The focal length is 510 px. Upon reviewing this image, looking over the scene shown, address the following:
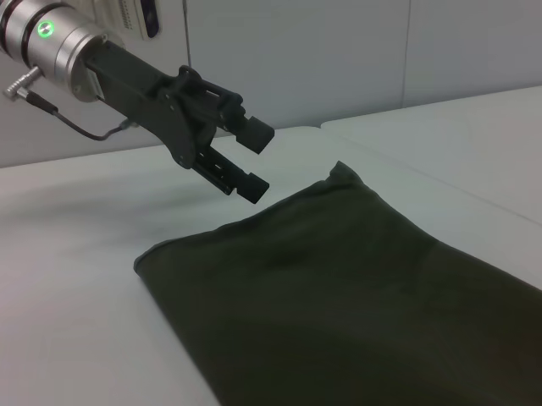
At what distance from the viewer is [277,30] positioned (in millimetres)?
777

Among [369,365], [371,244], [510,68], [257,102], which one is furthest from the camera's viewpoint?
[510,68]

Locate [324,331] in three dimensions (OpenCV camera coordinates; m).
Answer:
(0.031, 0.082, 0.329)

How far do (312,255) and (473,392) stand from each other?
0.170 metres

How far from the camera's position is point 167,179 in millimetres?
625

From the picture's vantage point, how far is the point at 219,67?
760 millimetres

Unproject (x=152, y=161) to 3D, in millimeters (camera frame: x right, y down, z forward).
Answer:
(-165, -57, 689)

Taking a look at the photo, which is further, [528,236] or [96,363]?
[528,236]

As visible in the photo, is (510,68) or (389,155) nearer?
(389,155)

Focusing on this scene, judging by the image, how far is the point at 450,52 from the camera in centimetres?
92.5

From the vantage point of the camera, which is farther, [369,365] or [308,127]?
[308,127]

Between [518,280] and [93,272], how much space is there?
33.2 centimetres

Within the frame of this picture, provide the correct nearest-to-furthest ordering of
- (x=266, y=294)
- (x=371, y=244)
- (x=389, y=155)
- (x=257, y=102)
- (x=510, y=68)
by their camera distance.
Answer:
(x=266, y=294) < (x=371, y=244) < (x=389, y=155) < (x=257, y=102) < (x=510, y=68)

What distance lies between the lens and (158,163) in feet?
2.232

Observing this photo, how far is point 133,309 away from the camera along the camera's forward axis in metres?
0.377

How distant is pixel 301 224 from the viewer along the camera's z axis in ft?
1.553

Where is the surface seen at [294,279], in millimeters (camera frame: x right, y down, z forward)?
(14, 57, 385)

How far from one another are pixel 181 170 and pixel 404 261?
34.2cm

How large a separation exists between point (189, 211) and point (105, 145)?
0.862 ft

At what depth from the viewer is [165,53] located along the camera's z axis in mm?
722

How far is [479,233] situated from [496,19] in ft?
2.091

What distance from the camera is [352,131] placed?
79.0 centimetres

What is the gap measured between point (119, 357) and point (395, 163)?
43.0cm
